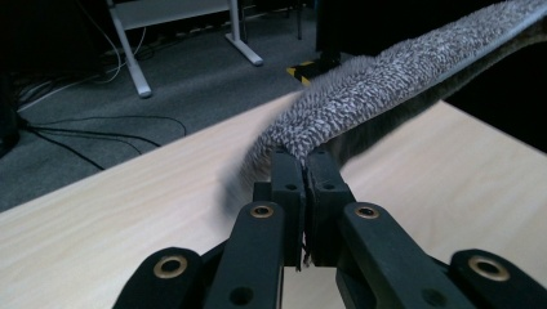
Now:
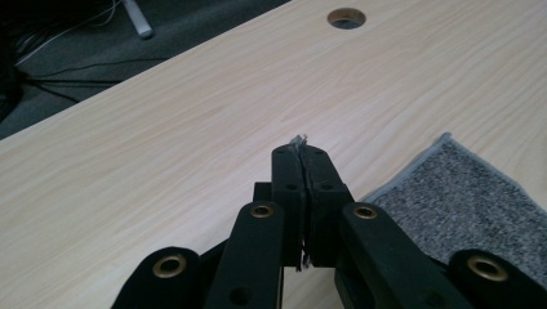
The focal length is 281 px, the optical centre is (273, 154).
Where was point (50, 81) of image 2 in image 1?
[48, 129]
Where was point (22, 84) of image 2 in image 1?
[20, 130]
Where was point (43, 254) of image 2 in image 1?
[87, 279]
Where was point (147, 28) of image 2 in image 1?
[147, 89]
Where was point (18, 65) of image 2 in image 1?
[20, 111]
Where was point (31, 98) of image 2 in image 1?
[27, 144]
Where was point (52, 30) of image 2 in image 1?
[57, 83]
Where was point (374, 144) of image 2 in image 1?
hidden
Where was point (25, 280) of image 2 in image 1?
[74, 297]
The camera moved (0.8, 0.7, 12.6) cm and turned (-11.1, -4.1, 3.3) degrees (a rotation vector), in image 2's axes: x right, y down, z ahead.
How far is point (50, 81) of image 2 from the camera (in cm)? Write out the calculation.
In image 1: (48, 129)
Lens distortion: small
With the camera's turn undone = (48, 129) rotated by (11.1, 4.1, -3.3) degrees = (70, 88)
Shift in x = 70 - 50 = 20 px
Pixels from centre = 70 - 273 = -203 px
Depth = (focal length * move right - pixels from centre * move ahead) / shift = (281 * 0.8 - (-203) * 12.6) / 20 = (224.8 - (-2557.8)) / 20 = 2782.6 / 20 = 139.1 cm
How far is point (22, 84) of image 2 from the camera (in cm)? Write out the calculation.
In image 1: (20, 130)
Lens distortion: small
With the camera's turn undone = (20, 130) rotated by (11.1, 4.1, -3.3) degrees = (45, 91)
Shift in x = 45 - 22 = 23 px
Pixels from centre = 45 - 273 = -228 px
Depth = (focal length * move right - pixels from centre * move ahead) / shift = (281 * 0.8 - (-228) * 12.6) / 23 = (224.8 - (-2872.8)) / 23 = 3097.6 / 23 = 134.7 cm
